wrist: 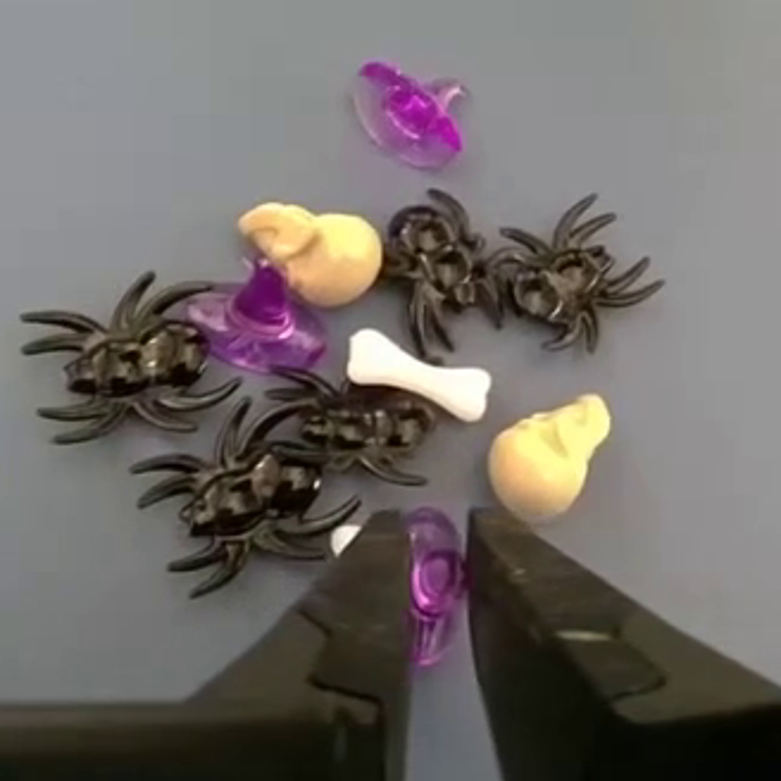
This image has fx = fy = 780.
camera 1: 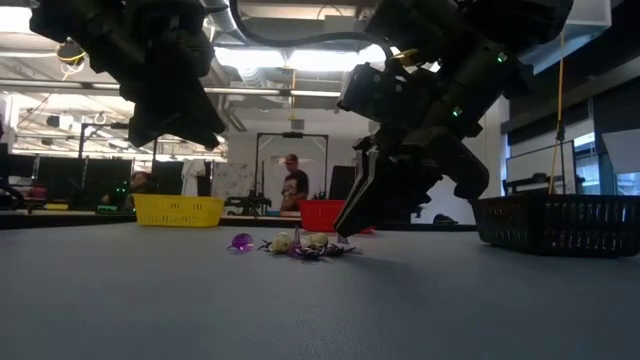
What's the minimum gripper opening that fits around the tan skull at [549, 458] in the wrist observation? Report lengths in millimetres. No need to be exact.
19
